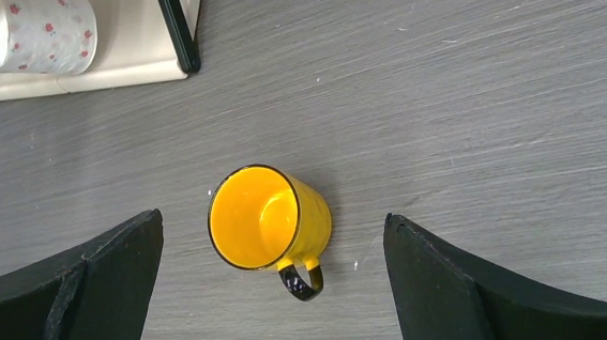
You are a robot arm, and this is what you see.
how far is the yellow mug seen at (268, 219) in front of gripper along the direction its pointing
About 153 mm, forward only.
